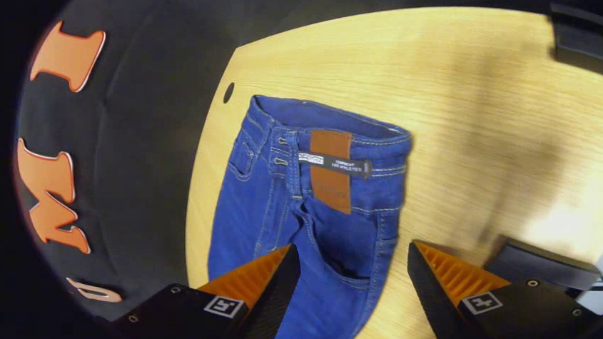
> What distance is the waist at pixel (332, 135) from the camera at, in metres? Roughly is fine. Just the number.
0.14
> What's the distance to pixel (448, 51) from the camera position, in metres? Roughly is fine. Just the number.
0.12
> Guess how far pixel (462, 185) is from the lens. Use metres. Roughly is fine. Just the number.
0.11
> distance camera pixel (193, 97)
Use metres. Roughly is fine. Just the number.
0.52
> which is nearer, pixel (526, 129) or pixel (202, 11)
pixel (526, 129)
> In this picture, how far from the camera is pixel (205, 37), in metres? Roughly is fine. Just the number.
0.45
